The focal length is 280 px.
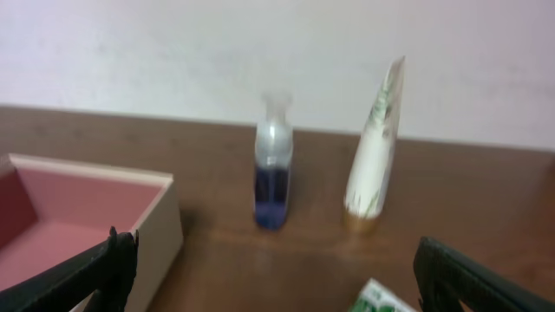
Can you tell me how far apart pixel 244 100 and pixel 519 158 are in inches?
22.55

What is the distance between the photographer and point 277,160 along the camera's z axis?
0.311 m

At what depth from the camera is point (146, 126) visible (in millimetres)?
598

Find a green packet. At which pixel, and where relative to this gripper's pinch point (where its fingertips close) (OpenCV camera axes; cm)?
(376, 298), offset (9.1, 9.3, 15.3)

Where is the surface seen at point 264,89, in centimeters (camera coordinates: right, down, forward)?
(-2.1, -13.6, 58.9)

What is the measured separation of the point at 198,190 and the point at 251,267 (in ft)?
0.526

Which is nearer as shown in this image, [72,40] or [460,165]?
[460,165]

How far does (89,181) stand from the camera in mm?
298

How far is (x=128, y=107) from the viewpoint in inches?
25.19

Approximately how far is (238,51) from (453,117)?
0.460 m

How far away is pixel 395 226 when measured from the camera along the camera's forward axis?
372 millimetres

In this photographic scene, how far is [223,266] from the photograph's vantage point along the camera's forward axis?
0.304 m

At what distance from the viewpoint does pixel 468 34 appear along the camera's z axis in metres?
0.501

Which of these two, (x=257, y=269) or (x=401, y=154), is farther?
(x=401, y=154)

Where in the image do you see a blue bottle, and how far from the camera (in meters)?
[273, 165], 0.312 meters

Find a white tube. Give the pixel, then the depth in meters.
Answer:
(374, 148), 0.304 meters

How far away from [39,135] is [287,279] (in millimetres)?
559

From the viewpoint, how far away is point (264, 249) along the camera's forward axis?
329mm

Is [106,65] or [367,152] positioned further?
[106,65]

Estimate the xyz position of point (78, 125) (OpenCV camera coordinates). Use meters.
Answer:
(-0.415, -0.063, 0.589)
